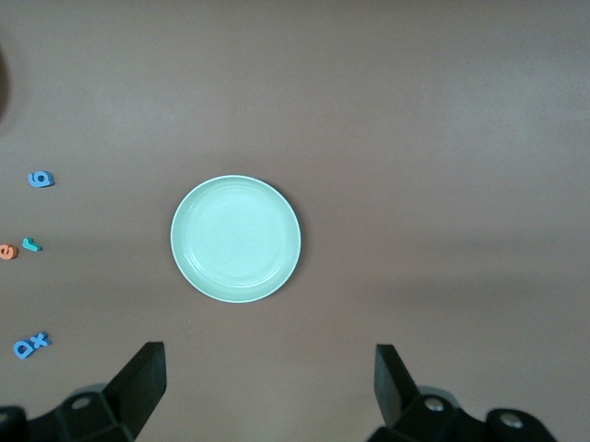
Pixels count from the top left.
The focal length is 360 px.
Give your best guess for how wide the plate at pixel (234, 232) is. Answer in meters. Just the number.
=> 0.198
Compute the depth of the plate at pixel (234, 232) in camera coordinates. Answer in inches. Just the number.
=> 22.0
